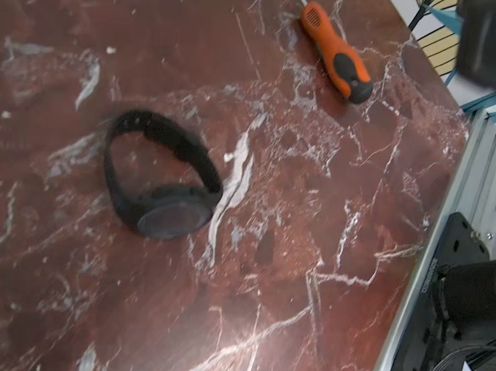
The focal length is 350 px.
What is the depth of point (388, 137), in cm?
38.1
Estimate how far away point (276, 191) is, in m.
0.278
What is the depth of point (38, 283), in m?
0.179
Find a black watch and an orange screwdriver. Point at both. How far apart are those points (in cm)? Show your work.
Black watch: pixel (173, 210), depth ≈ 19.2 cm
Orange screwdriver: pixel (343, 63), depth ≈ 33.1 cm
Offset across the image ≈ 17.6 cm
Depth offset = 33.1 - 19.2 = 13.9 cm
Total distance = sqrt(offset across the image^2 + depth offset^2) = sqrt(17.6^2 + 13.9^2) = 22.4 cm
